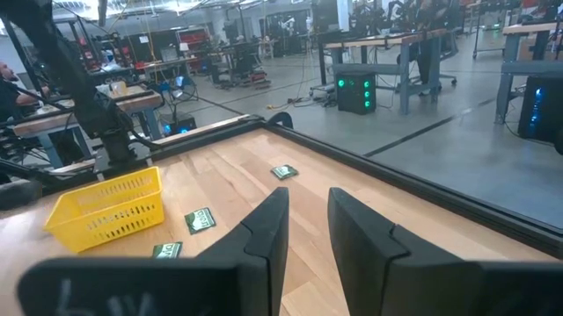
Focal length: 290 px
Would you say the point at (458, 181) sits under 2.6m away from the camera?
yes
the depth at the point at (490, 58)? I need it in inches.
148.4in
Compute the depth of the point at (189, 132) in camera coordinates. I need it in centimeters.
82.2cm
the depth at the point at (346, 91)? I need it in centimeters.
338.9cm
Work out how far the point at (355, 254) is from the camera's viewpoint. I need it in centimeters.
7.7cm
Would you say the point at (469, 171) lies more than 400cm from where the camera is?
no
